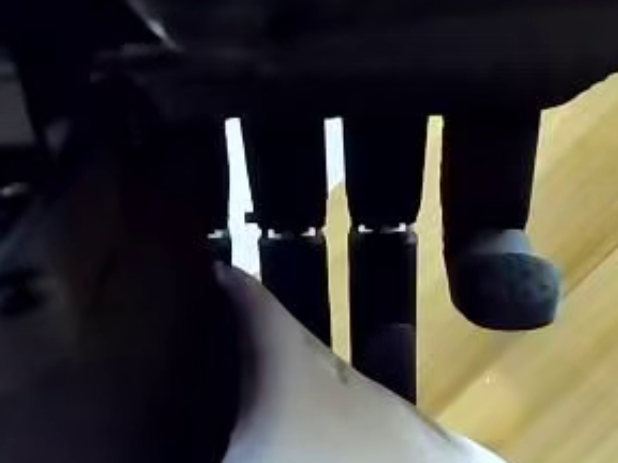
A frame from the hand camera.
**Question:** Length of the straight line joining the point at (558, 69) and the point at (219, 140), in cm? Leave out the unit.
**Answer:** 4.3

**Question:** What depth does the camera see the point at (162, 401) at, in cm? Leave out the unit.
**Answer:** 6.3

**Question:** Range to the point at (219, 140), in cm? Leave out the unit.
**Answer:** 8.7

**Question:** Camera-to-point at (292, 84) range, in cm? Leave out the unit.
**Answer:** 6.7

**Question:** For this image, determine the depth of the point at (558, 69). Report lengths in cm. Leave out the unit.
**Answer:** 6.6

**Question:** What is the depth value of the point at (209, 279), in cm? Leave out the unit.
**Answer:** 7.4

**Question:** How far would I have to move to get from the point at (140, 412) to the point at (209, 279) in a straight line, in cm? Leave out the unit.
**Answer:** 1.8

